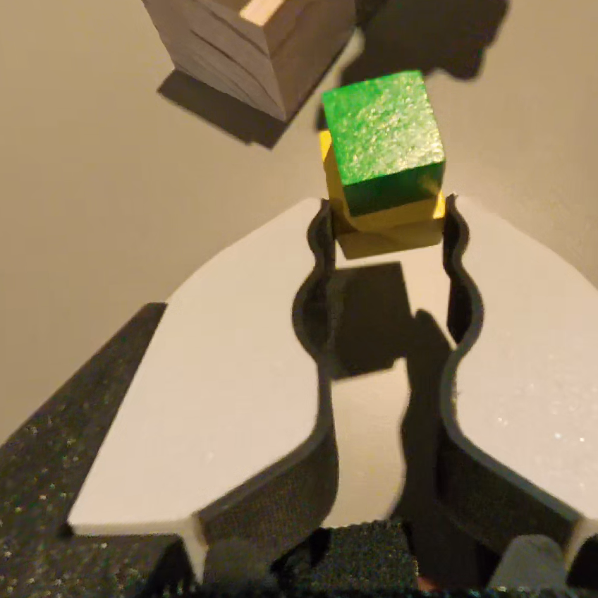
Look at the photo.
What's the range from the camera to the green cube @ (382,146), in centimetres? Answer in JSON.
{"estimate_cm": 10.2}
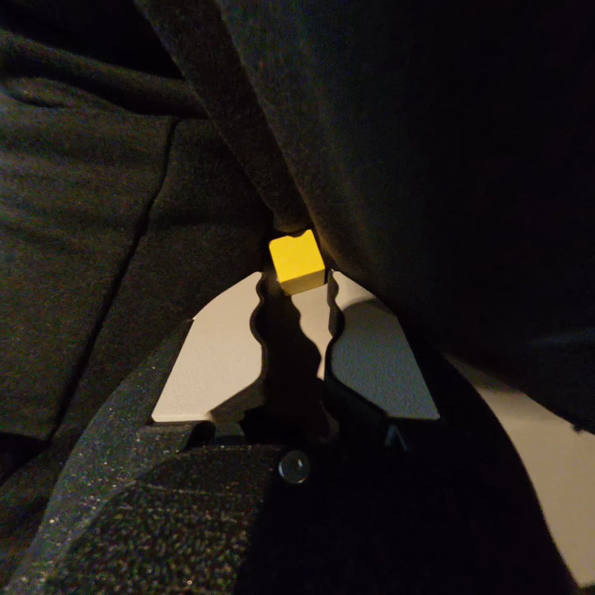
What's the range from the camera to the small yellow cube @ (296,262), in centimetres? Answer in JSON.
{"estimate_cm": 12.3}
